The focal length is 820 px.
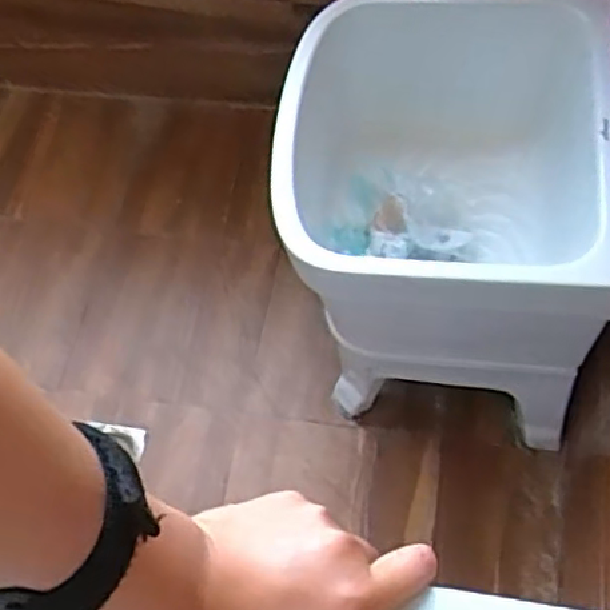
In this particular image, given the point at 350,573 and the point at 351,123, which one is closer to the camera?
the point at 350,573

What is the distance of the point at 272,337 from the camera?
4.352ft

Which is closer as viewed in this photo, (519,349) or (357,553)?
(357,553)

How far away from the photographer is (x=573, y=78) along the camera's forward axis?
1.017 m

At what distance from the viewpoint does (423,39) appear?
1.043 metres

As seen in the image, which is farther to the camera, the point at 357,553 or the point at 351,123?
the point at 351,123

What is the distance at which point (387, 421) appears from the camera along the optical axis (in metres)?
1.274

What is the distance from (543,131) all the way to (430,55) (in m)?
0.182

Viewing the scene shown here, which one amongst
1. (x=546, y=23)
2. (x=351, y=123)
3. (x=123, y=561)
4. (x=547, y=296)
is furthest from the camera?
(x=351, y=123)

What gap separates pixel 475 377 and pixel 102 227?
734 millimetres

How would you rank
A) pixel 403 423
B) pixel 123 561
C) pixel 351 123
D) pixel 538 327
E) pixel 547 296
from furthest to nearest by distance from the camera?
pixel 403 423 → pixel 351 123 → pixel 538 327 → pixel 547 296 → pixel 123 561

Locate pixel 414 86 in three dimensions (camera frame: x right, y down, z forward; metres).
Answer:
(0.147, -0.294, 1.077)

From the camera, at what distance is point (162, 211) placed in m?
1.438

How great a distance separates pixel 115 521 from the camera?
0.812 ft

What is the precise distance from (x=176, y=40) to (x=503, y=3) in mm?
663

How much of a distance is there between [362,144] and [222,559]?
33.34 inches

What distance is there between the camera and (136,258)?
1415 mm

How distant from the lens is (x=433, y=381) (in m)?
1.097

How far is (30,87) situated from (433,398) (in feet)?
3.308

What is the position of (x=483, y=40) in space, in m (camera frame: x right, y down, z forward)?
(0.231, -0.341, 1.031)

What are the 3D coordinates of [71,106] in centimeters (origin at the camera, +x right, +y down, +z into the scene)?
(-45.4, -38.7, 158.6)

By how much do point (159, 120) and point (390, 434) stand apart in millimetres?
716

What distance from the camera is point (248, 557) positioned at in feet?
1.095
